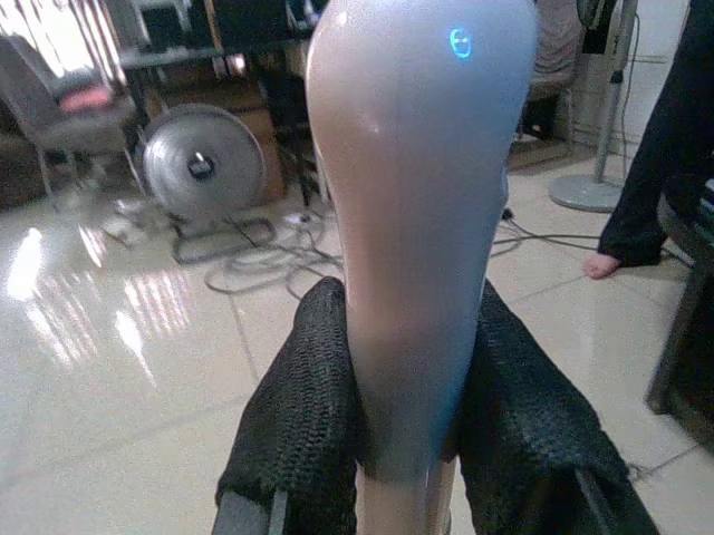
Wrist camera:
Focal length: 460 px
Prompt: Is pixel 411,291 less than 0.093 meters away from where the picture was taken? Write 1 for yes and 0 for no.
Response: 1

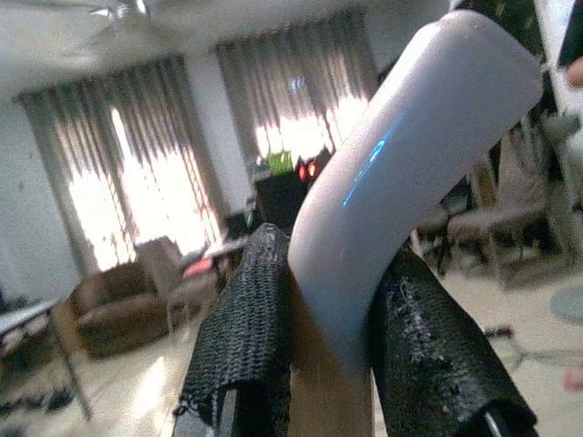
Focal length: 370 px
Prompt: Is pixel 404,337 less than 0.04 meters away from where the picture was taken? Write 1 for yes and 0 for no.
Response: 0

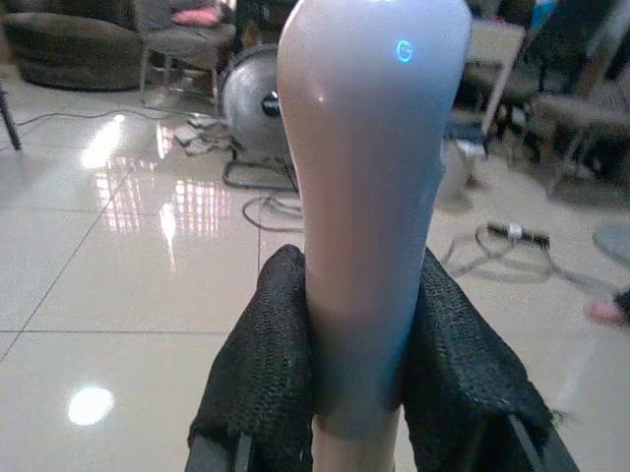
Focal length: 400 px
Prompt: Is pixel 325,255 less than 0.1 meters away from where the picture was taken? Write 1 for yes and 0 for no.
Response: 1

